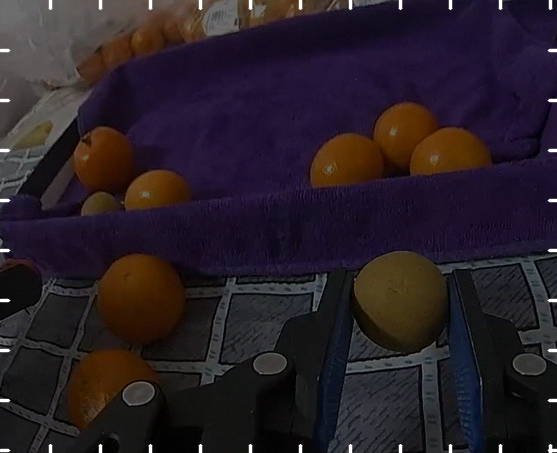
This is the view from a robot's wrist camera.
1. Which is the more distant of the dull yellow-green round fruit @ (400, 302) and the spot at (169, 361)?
the spot at (169, 361)
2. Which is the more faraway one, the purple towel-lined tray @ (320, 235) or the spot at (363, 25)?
the spot at (363, 25)
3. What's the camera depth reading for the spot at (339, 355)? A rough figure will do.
about 94mm
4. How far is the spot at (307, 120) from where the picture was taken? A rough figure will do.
about 260mm
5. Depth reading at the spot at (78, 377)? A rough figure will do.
about 149mm
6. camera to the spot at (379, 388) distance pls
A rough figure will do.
about 138mm
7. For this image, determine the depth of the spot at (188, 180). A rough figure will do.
about 256mm
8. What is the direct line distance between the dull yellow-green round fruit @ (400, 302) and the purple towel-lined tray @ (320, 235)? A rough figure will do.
about 69mm
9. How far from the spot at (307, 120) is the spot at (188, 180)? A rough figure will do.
about 81mm
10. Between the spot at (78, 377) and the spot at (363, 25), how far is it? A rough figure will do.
about 291mm
